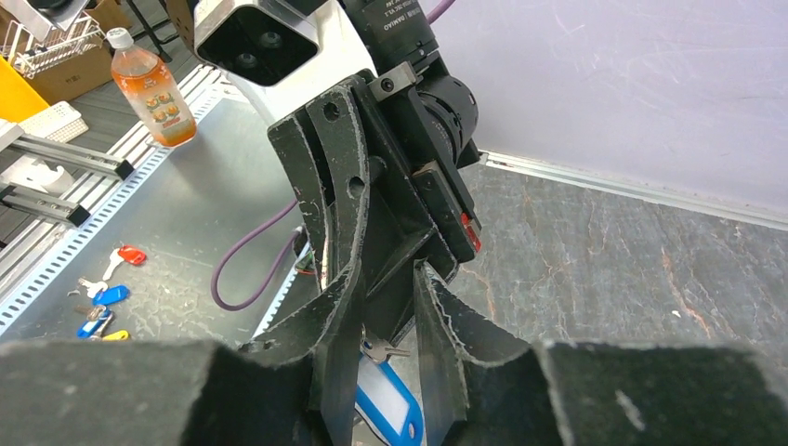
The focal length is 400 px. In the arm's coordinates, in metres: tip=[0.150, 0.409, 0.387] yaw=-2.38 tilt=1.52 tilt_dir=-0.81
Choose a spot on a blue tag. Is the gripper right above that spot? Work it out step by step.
Blue tag: at (387, 404)
Where the gripper would land: (389, 295)
Gap right in the picture ≈ -0.001 m
Gap up in the picture ≈ -0.040 m
Picture right, in the arm's axes = (cos(yaw), sin(yaw)) = (cos(-2.38), sin(-2.38)) = (-0.724, -0.690)
Picture up, in the arm's axes = (-sin(yaw), cos(yaw)) = (0.690, -0.724)
Move = gap right * picture right + gap up * picture up = -0.001 * (-0.724, -0.690) + (-0.040) * (0.690, -0.724) = (-0.027, 0.030) m
Target = tip + move = (0.150, 0.409) + (-0.027, 0.030) = (0.123, 0.439) m
Distance to move = sqrt((-0.027)^2 + 0.030^2) = 0.040 m
Lined up (within 0.02 m)? 0.040 >= 0.02, so no
